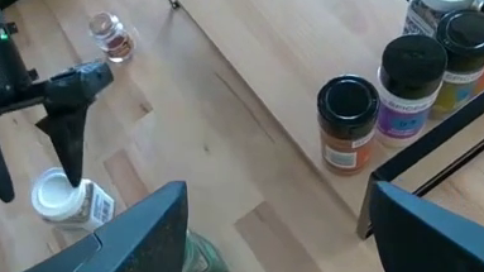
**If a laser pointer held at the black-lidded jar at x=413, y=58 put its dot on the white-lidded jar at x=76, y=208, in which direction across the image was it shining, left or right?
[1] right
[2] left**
2

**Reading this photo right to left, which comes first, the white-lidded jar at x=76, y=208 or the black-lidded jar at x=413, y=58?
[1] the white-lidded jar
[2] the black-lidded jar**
2

